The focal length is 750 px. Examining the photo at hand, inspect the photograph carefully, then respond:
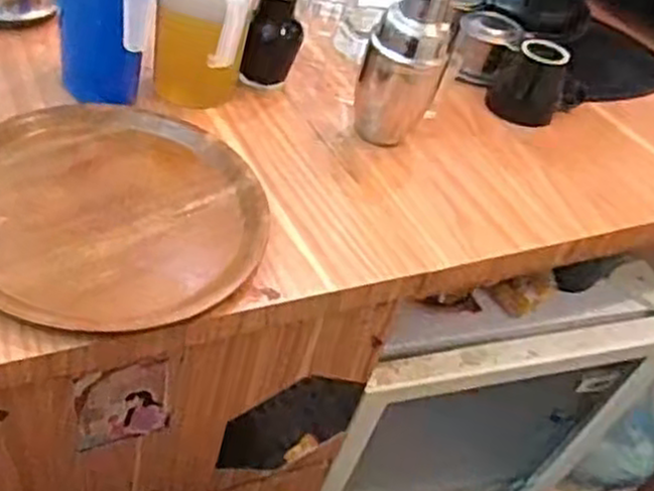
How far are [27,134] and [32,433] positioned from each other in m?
0.287

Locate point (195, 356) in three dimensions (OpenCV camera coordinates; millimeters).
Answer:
(-115, 94, 637)

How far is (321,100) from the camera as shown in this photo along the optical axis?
0.870 m

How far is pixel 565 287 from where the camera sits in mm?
1008

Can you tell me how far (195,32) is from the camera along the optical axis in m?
0.779

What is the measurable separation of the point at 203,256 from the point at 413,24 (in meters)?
0.311

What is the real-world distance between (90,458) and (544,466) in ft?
2.609

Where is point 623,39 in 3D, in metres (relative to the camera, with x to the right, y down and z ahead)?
(0.387, -0.283, 1.122)

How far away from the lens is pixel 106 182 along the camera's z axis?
680 millimetres

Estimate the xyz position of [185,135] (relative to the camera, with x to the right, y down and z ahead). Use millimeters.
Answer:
(-143, -110, 734)

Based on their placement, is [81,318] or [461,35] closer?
[81,318]

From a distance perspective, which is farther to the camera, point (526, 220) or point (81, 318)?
point (526, 220)

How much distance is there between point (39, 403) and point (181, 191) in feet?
0.757

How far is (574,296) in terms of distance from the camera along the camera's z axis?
1.010 m

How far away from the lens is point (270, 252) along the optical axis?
2.152 feet

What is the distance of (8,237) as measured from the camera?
23.39 inches

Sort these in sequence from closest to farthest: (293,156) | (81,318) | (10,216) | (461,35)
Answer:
1. (81,318)
2. (10,216)
3. (293,156)
4. (461,35)

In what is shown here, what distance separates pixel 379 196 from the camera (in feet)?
2.561

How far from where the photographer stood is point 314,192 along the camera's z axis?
2.469 ft

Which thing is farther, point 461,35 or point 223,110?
point 461,35

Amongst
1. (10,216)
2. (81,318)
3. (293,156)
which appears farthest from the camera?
(293,156)

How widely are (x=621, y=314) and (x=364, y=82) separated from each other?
17.76 inches

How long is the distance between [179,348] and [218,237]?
0.339 ft
